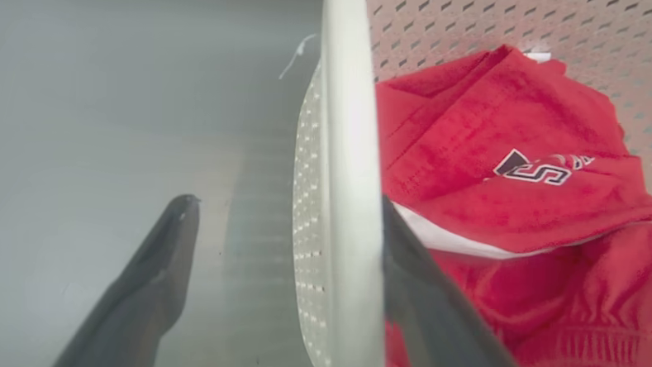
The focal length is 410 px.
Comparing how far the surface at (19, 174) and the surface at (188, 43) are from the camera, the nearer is the surface at (19, 174).
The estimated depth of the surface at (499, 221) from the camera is 21.2 centimetres.
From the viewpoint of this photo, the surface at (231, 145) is 25.1 centimetres away.
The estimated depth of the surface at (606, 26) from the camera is 24.9 centimetres.
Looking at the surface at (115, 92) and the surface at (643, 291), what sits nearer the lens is the surface at (643, 291).
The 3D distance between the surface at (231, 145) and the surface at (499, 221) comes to 15.6 centimetres.
